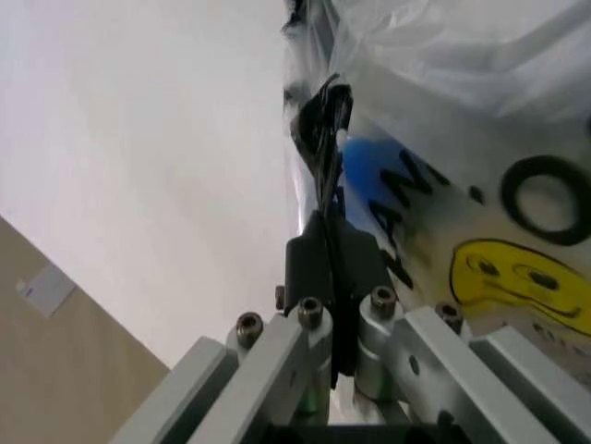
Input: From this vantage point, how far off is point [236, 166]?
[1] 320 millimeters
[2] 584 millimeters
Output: [1] 320 millimeters
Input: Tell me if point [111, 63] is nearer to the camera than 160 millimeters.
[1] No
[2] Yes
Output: [1] No
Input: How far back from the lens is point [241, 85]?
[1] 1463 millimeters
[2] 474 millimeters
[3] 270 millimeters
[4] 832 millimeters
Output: [3] 270 millimeters
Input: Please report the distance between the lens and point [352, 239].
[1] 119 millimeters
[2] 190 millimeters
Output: [1] 119 millimeters
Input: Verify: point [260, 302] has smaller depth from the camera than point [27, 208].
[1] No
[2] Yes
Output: [2] Yes
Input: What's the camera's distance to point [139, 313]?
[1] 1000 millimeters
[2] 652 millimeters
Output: [2] 652 millimeters
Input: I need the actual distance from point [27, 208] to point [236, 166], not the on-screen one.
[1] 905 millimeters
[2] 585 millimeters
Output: [2] 585 millimeters
